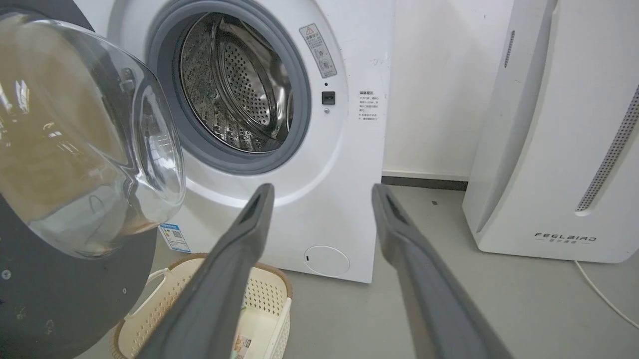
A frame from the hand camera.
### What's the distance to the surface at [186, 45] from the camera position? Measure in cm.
50.6 cm

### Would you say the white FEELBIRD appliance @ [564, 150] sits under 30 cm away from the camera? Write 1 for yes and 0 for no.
0

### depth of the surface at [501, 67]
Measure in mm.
592 mm

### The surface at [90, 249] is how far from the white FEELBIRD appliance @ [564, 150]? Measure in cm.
79.1 cm

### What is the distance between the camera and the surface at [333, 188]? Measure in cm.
48.6 cm

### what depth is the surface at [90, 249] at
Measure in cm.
24.3 cm

